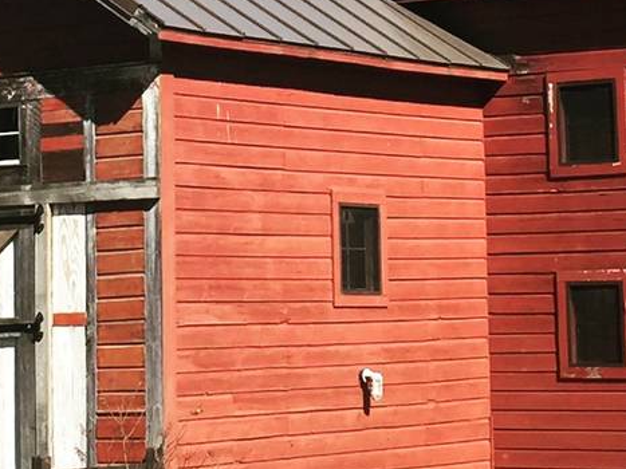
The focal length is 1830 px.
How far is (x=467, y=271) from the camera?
17.1 metres

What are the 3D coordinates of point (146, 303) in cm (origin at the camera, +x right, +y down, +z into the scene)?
(-128, 53, 1414)

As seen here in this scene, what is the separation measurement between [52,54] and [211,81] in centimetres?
127

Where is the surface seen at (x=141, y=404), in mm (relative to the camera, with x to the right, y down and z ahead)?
(-1312, 1296, 14091)

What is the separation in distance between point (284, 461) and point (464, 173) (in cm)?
360

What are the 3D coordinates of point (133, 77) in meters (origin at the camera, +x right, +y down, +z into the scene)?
(-1.39, -1.22, 14.20)

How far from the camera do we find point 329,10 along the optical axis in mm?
16271

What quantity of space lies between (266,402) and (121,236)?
187 centimetres

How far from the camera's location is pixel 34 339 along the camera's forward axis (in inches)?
572

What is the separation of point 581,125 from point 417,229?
1905mm

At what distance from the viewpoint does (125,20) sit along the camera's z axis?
13746 mm

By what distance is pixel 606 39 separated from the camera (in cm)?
1683

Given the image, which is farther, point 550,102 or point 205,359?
point 550,102

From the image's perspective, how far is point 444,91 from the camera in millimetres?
16916

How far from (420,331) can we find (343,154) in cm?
185

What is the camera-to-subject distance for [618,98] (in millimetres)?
16719

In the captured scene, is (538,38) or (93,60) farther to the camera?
(538,38)

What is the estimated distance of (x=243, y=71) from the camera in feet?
48.8

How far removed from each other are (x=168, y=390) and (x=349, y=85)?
3.36m

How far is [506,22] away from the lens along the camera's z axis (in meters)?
17.4
